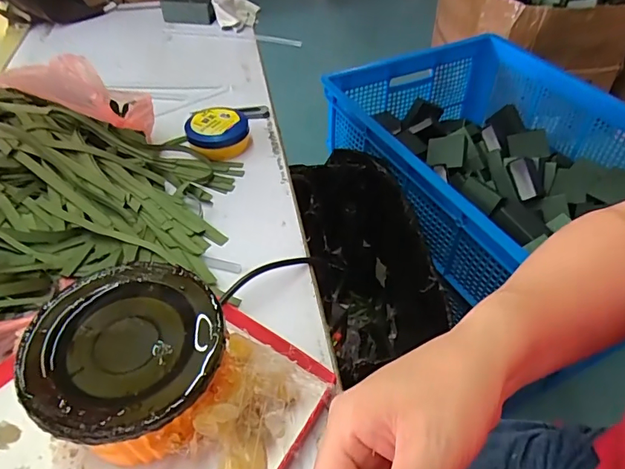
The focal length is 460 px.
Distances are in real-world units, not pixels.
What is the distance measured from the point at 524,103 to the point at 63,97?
121.3cm

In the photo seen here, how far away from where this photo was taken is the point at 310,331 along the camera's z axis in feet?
1.215

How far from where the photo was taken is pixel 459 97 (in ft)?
4.512

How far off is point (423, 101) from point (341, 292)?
2.015 ft

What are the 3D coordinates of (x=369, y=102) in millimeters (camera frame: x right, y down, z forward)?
(154, -357, 1240)

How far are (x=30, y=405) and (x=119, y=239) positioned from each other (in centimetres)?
19.6

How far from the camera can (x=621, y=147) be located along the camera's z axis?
1.064 m

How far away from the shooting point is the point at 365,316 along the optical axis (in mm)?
1100

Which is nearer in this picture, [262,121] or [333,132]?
[262,121]

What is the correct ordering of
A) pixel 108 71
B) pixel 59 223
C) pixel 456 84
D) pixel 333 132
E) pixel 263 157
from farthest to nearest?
pixel 456 84 → pixel 333 132 → pixel 108 71 → pixel 263 157 → pixel 59 223

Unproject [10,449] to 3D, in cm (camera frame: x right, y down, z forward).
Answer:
(-19.3, 13.7, 29.3)

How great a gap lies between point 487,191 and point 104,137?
0.806m

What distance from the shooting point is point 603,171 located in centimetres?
105.0

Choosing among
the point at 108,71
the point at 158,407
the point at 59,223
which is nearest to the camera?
the point at 158,407

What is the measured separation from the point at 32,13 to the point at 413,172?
73.9 centimetres

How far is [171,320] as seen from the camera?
0.291 meters

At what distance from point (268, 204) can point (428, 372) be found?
0.977 ft

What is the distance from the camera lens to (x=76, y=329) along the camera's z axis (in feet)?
0.931

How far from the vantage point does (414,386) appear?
0.215m

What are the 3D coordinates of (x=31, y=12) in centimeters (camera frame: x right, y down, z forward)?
(-48.1, -38.0, 78.6)

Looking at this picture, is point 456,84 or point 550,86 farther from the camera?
point 456,84

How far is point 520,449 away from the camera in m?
0.421

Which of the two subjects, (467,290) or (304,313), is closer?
(304,313)
